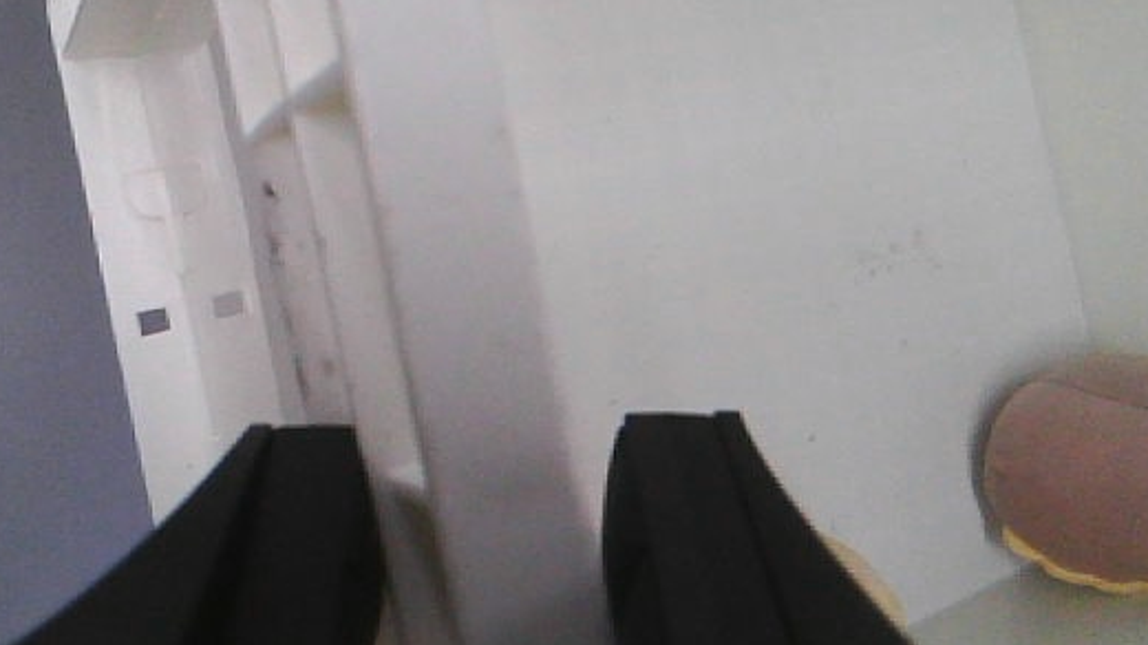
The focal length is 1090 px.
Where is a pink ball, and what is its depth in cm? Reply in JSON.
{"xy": [1118, 458], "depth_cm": 37.8}
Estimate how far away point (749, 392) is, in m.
0.381
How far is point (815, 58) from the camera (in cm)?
40.7
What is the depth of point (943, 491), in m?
0.409
